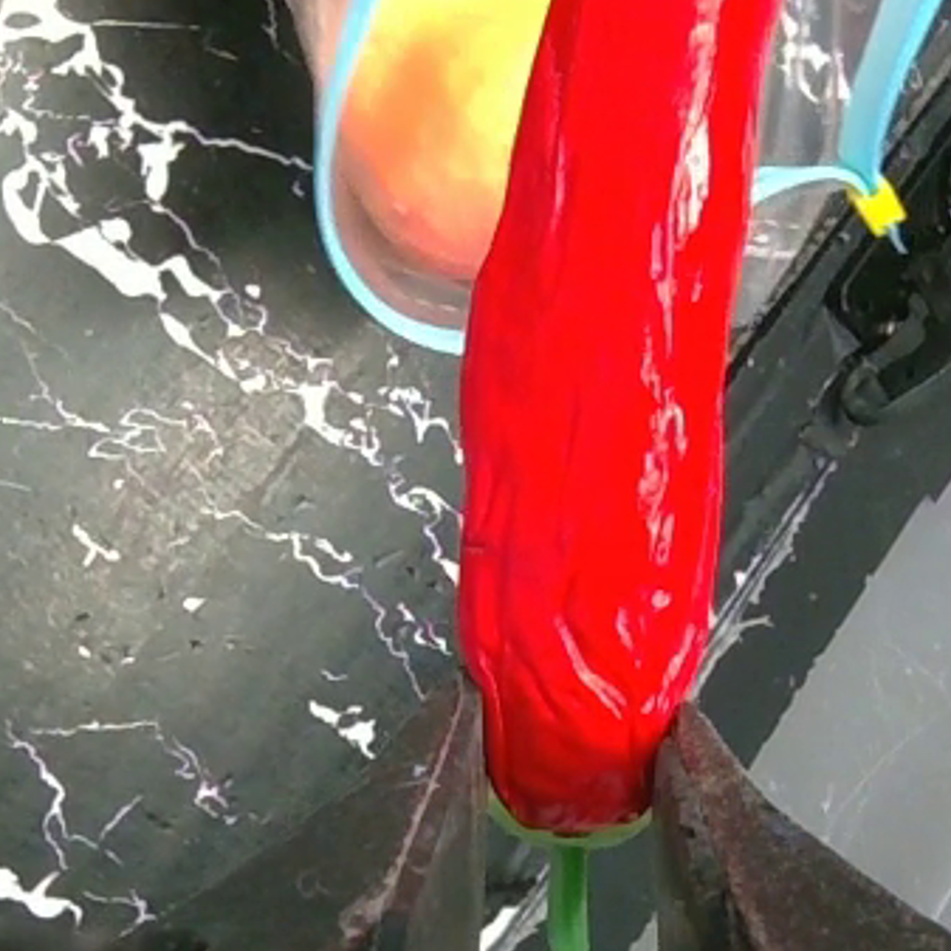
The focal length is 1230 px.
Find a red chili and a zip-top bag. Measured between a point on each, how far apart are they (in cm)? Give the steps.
Red chili: at (613, 371), depth: about 12.5 cm
Zip-top bag: at (839, 7), depth: about 49.3 cm
Offset in the image plane: about 22.6 cm
Depth offset = 49.3 - 12.5 = 36.8 cm
Straight-line distance = sqrt(offset in the image plane^2 + depth offset^2) = sqrt(22.6^2 + 36.8^2) = 43.2 cm
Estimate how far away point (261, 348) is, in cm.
38.0
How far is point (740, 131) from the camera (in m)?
0.128
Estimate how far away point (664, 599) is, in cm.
12.9
